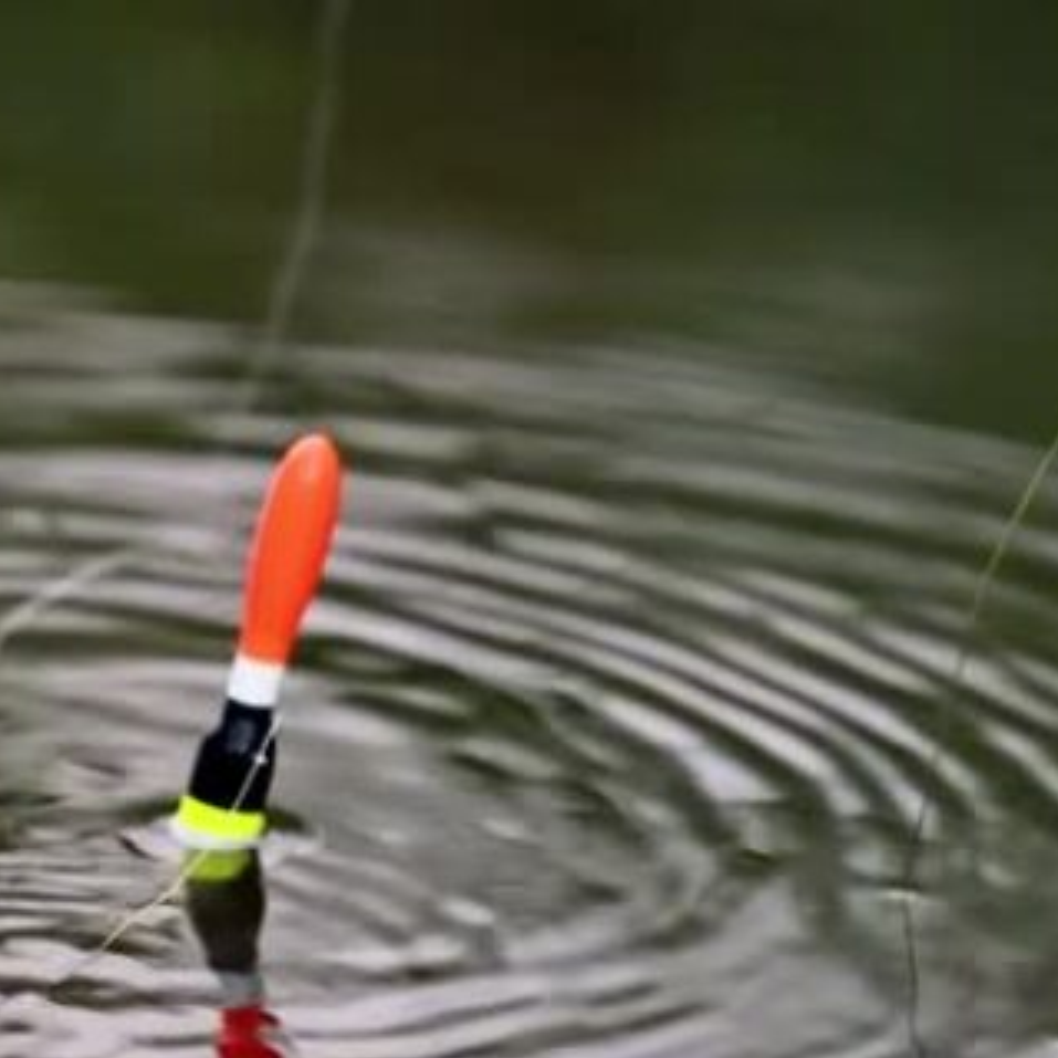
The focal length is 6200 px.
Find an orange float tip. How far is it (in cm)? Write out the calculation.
Location: (290, 548)
Edges: (260, 661), (320, 436)
Apparent span = √((320 − 260)² + (661 − 436)²) = 233 px
Real span ≈ 3.9 cm
Depth = focal length × real span / apparent span = 6200 × 3.9 / 233 = 103.8 cm
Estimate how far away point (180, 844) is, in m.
1.020
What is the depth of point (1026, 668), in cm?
111.2
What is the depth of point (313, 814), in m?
1.040
